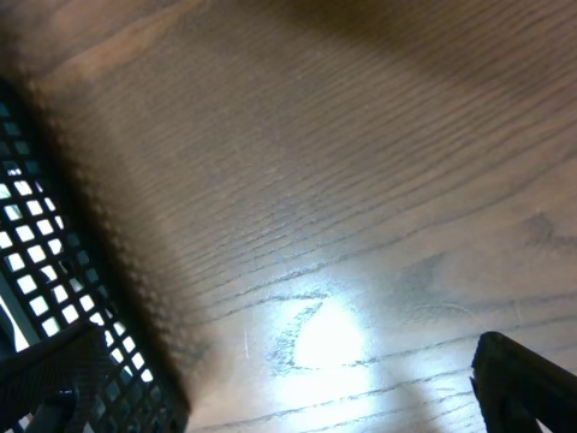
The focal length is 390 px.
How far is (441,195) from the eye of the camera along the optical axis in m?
0.216

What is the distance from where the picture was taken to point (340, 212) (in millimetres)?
227

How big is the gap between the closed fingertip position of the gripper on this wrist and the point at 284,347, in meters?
0.165

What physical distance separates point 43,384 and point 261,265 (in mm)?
171

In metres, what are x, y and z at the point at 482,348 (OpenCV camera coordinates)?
(0.046, 0.031, 0.092)

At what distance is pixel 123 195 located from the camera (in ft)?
0.813

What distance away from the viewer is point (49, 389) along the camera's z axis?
76 mm

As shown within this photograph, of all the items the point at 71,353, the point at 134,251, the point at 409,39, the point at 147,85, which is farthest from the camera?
the point at 134,251

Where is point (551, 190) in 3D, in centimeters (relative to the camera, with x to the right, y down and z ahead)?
(14.0, -1.4, 20.6)

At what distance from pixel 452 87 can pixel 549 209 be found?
0.084m

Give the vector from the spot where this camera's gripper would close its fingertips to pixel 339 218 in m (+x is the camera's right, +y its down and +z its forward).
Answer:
(0.030, -0.033, 0.133)

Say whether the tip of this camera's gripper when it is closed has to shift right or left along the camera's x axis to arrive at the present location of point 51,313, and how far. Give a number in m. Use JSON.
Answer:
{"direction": "left", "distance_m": 0.117}

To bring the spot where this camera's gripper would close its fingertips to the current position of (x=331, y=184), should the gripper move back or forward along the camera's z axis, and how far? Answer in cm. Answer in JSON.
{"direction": "forward", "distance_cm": 13.0}

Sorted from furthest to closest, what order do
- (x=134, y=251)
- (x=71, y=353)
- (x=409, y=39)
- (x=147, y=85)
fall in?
1. (x=134, y=251)
2. (x=147, y=85)
3. (x=409, y=39)
4. (x=71, y=353)

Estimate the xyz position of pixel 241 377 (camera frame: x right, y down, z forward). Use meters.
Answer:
(-0.032, 0.108, 0.262)

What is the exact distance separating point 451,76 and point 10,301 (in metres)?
0.239

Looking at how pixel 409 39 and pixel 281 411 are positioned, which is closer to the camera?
pixel 409 39

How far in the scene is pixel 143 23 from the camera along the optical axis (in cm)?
22.2

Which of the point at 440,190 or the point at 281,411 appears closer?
the point at 440,190

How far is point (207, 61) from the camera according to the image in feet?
0.726

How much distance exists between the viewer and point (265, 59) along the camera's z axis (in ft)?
0.708

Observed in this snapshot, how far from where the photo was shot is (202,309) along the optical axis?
25.6 centimetres

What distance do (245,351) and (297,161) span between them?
0.129 meters

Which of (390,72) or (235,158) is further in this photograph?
(235,158)

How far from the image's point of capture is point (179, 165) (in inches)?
9.34

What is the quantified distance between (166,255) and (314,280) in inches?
3.80

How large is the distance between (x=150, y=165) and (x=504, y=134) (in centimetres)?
20.2
